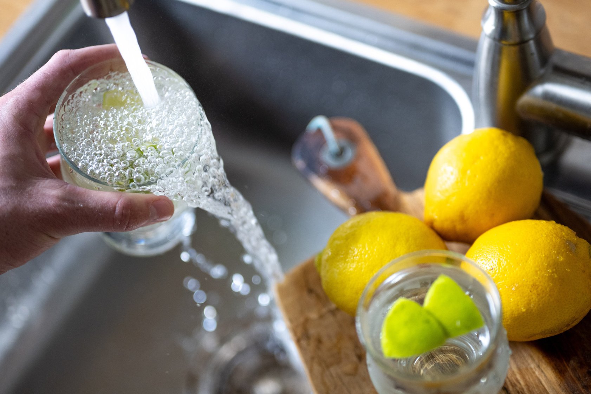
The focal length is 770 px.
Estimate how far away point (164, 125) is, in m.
0.46
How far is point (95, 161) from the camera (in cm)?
45.3
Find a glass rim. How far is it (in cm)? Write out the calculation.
Position in the image: (416, 255)
Opposite edges: (356, 315), (501, 310)
Size in pixels = sqrt((501 - 356)^2 + (315 - 310)^2) = 145 px
True size: about 7.5 cm
Distance from the camera = focal length * true size / size in pixels = 770 * 7.5 / 145 = 39.8 cm
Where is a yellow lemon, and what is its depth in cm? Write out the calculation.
Position in the image: (539, 276)
Opposite edges: (493, 228), (580, 319)
Size in pixels = sqrt((580 - 493)^2 + (319 - 228)^2) = 126 px
True size: about 7.0 cm
Distance from the camera = focal length * true size / size in pixels = 770 * 7.0 / 126 = 42.8 cm
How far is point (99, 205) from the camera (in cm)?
42.9
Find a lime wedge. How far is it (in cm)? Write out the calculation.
Position in the image: (409, 330)
Opposite edges: (381, 332), (444, 330)
Size in pixels = sqrt((444 - 381)^2 + (332 - 330)^2) = 63 px
True size: about 3.2 cm
Distance from the camera = focal length * true size / size in pixels = 770 * 3.2 / 63 = 39.1 cm
